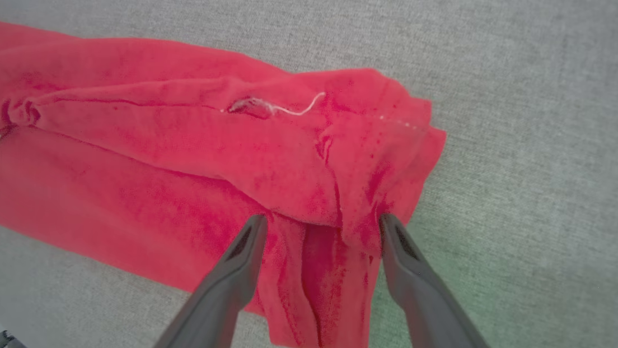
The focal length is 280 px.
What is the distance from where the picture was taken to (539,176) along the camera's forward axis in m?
0.113

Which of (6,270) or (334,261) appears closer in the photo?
(334,261)

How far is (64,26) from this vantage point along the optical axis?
0.637 feet

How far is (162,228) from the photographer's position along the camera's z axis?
14.4cm

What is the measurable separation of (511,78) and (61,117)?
251 millimetres

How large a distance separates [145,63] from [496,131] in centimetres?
18.5

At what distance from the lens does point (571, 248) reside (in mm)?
106

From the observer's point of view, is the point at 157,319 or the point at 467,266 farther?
the point at 157,319

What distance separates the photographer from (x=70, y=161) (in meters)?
0.170

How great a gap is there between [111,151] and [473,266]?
0.645 feet

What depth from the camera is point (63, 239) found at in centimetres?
16.4

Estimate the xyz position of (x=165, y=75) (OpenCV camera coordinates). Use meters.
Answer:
(-0.079, -0.054, 0.151)

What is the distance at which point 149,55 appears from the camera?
154 mm

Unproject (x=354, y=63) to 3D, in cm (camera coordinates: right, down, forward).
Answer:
(2.3, -5.6, 13.9)

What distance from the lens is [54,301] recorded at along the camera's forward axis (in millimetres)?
168

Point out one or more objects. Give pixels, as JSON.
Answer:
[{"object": "bunched red hem", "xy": [315, 158]}]

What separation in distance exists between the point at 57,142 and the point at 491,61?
0.255m

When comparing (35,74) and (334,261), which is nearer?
(334,261)
